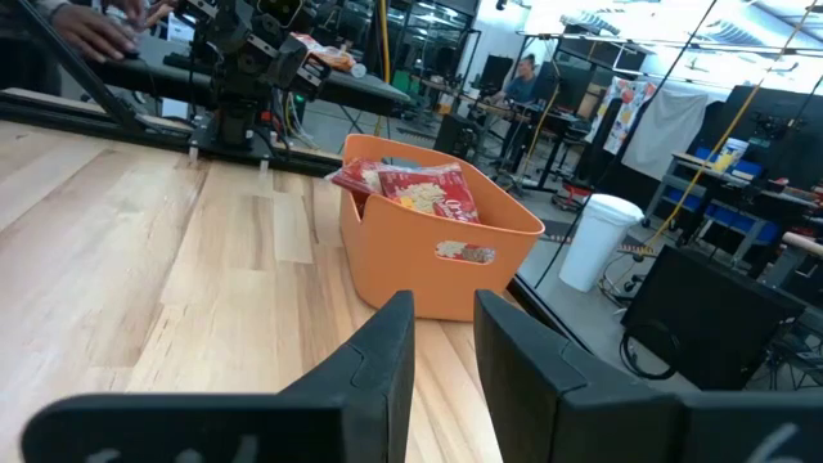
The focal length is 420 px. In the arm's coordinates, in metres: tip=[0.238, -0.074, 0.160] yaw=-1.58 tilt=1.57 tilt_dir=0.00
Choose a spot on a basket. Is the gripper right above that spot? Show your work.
Basket: pixel (392, 239)
Going straight down, the gripper lands: below the picture
Error right in the picture: about -0.001 m
Error up in the picture: about 0.248 m
Picture right, in the arm's axes = (cos(yaw), sin(yaw)) = (cos(-1.58), sin(-1.58)) = (-0.009, -1.000)
Picture up, in the arm's axes = (-sin(yaw), cos(yaw)) = (1.000, -0.009)
Move = error right * picture right + error up * picture up = -0.001 * (-0.009, -1.000) + 0.248 * (1.000, -0.009) = (0.248, -0.001) m
New position = tip + move = (0.238, -0.074) + (0.248, -0.001) = (0.486, -0.075) m
Distance to move = sqrt(0.248^2 + (-0.001)^2) = 0.248 m
Lined up (within 0.02 m)? 0.248 >= 0.02, so no
